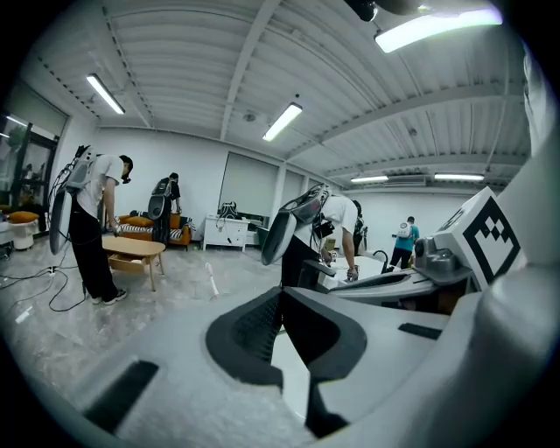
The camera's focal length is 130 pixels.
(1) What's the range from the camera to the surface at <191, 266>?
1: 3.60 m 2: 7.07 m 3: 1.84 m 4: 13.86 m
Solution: 3
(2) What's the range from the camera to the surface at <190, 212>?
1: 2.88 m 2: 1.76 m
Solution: 1
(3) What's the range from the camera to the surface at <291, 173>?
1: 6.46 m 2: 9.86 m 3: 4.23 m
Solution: 3
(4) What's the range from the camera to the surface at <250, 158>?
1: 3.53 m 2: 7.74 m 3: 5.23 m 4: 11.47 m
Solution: 1
